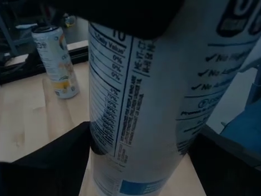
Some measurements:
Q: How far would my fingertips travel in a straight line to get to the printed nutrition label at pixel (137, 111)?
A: The printed nutrition label at pixel (137, 111) is 5.2 cm away.
